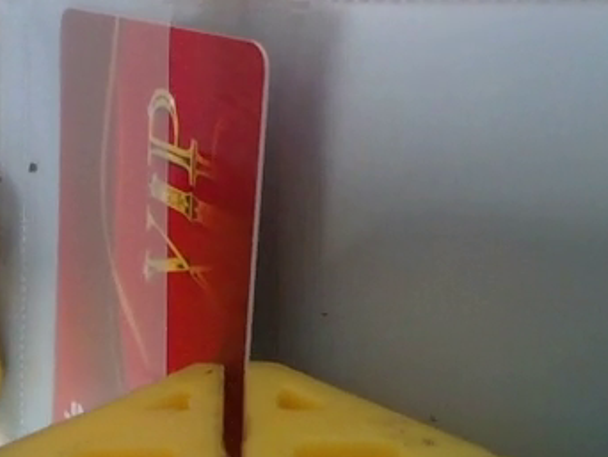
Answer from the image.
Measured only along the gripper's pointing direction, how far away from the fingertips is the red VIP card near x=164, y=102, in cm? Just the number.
2.5
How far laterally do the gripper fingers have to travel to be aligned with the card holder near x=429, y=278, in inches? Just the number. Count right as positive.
+1.0
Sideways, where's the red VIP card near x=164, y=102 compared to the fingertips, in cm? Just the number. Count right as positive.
-1.1
